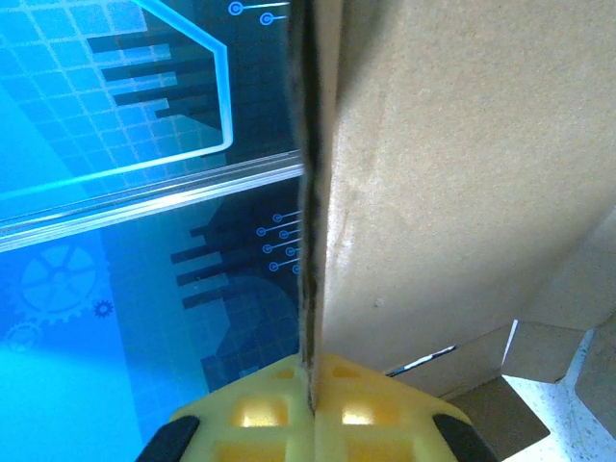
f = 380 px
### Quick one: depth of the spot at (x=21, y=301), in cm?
approximately 60.9cm

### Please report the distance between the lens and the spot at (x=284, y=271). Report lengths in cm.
approximately 69.2cm

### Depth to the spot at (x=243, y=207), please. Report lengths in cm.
approximately 73.3cm

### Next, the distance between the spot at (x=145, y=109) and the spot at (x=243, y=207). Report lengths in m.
approximately 0.260m

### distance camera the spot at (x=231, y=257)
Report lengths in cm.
approximately 68.9cm

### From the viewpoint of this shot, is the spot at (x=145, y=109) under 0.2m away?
no

